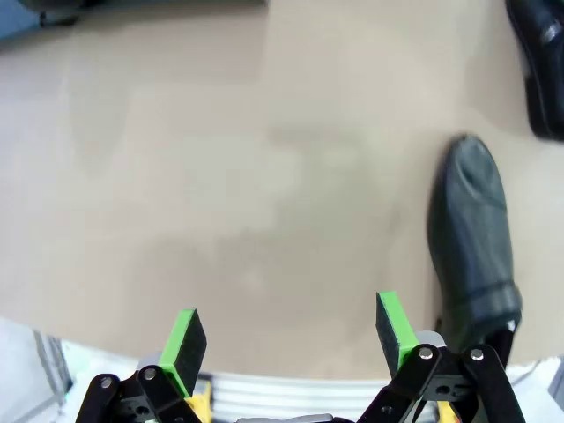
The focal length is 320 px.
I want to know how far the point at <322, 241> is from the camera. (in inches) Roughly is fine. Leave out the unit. 12
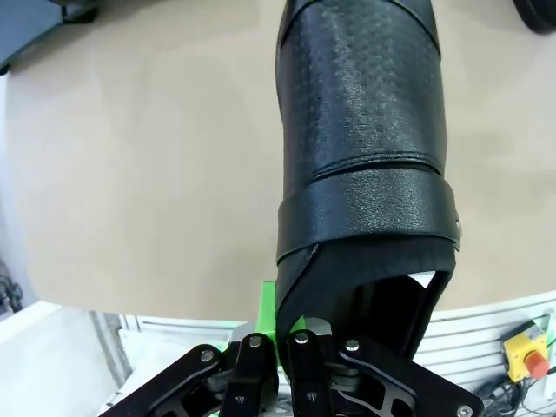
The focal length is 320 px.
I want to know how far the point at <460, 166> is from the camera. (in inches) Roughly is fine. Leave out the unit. 11
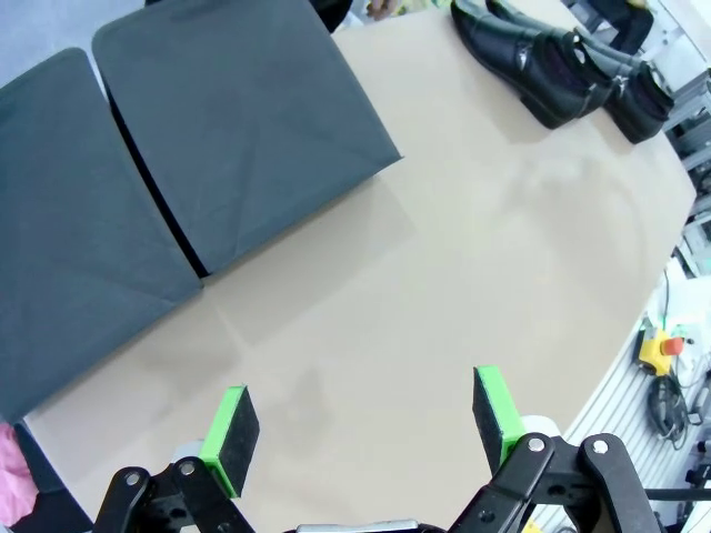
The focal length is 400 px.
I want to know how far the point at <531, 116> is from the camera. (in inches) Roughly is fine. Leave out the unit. 22
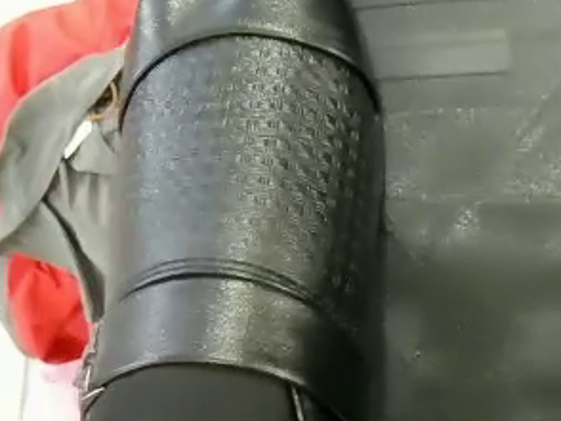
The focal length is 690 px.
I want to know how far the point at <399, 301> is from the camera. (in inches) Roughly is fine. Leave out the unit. 9
